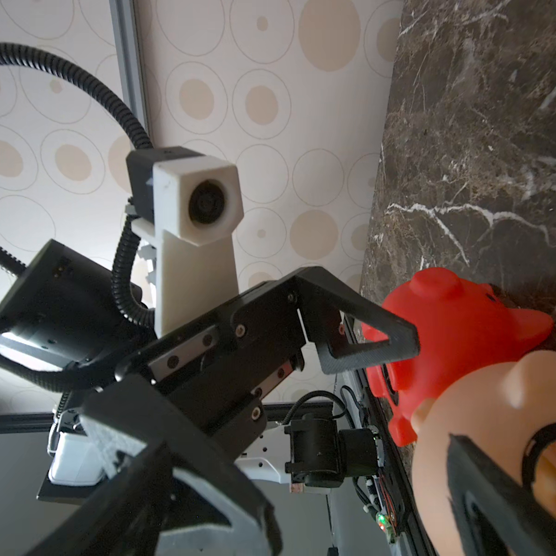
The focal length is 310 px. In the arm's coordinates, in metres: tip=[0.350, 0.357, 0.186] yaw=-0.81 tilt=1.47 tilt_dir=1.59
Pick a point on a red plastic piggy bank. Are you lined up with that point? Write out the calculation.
Red plastic piggy bank: pixel (473, 334)
Spot straight below the gripper: (311, 453)
Error right in the picture ≈ -0.080 m, after correcting for the viewing angle (in raw pixels, the point is right of the landing spot)
Error up in the picture ≈ 0.045 m
Picture right, in the arm's axes = (cos(yaw), sin(yaw)) = (cos(-0.81), sin(-0.81)) = (0.689, -0.724)
Picture up, in the arm's axes = (-sin(yaw), cos(yaw)) = (0.724, 0.689)
Move = error right · picture right + error up · picture up = -0.080 · (0.689, -0.724) + 0.045 · (0.724, 0.689) = (-0.023, 0.089) m
Target = tip + move = (0.350, 0.357) + (-0.023, 0.089) = (0.327, 0.446) m
Distance to move = √((-0.023)² + 0.089²) = 0.092 m
Lined up (within 0.02 m)? 0.092 ≥ 0.02, so no
